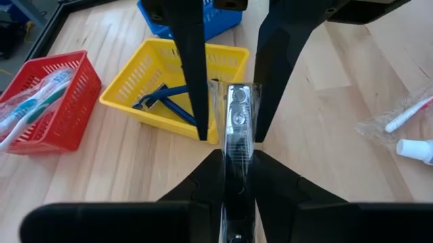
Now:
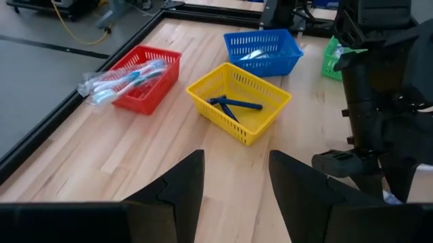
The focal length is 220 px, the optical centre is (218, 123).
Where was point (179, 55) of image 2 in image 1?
[84, 53]
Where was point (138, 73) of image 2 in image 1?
[33, 101]
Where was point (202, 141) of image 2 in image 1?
[153, 159]
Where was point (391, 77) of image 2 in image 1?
moved
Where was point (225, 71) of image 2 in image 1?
[151, 50]
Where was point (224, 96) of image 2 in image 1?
[163, 87]
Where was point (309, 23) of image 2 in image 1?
out of view
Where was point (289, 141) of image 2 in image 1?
hidden
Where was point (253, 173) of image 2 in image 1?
hidden
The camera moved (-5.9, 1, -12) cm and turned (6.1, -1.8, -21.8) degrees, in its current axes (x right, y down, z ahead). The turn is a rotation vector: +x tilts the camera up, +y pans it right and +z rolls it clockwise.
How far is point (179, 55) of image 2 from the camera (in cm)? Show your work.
Match in image 1: (84, 53)
Lens distortion: small
With the camera's turn undone = (84, 53) rotated by (-6.1, 1.8, 21.8) degrees = (127, 38)
Shift in x = 127 − 179 = -52 px
Pixels from centre = 127 − 218 = -91 px
Depth = (focal length × move right − pixels from centre × move ahead) / shift = (220 × (-5.9) − (-91) × (-12)) / (-52) = (-1298 − 1092) / (-52) = -2390 / (-52) = 46.0 cm
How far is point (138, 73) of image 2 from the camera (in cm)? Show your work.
Match in image 1: (33, 101)
Lens distortion: small
With the camera's turn undone = (33, 101) rotated by (-6.1, 1.8, 21.8) degrees = (64, 61)
Shift in x = 64 − 138 = -74 px
Pixels from centre = 64 − 218 = -154 px
Depth = (focal length × move right − pixels from centre × move ahead) / shift = (220 × (-5.9) − (-154) × (-12)) / (-74) = (-1298 − 1848) / (-74) = -3146 / (-74) = 42.5 cm
